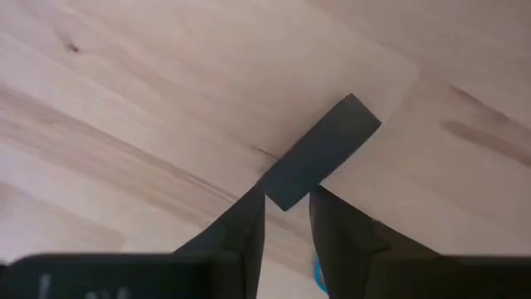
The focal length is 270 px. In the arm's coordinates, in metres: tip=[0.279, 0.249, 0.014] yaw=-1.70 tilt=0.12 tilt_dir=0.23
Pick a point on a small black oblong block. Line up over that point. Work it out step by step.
Small black oblong block: pixel (319, 158)
Spot straight below the gripper: (289, 186)
Error right in the image: about 0.012 m
Error up in the image: about 0.013 m
Image right, in the arm's axes = (cos(yaw), sin(yaw)) = (cos(-1.70), sin(-1.70)) = (-0.129, -0.992)
Image up, in the arm's axes = (-sin(yaw), cos(yaw)) = (0.992, -0.129)
Move = error right * image right + error up * image up = 0.012 * (-0.129, -0.992) + 0.013 * (0.992, -0.129) = (0.011, -0.014) m
Target = tip + move = (0.279, 0.249) + (0.011, -0.014) = (0.290, 0.235) m
Distance to move = sqrt(0.011^2 + (-0.014)^2) = 0.018 m
Lined up before moving (within 0.02 m)? 0.018 < 0.02, so yes
